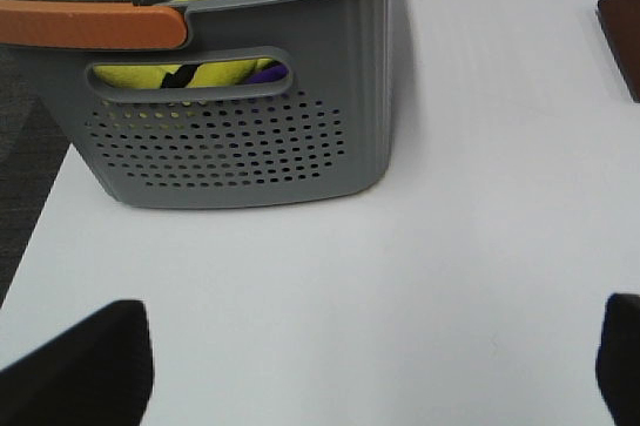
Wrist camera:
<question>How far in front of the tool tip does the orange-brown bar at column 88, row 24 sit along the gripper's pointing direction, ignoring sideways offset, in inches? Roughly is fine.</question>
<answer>Around 8 in</answer>
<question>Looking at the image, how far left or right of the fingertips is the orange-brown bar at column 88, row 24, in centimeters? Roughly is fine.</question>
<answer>Left 14 cm</answer>
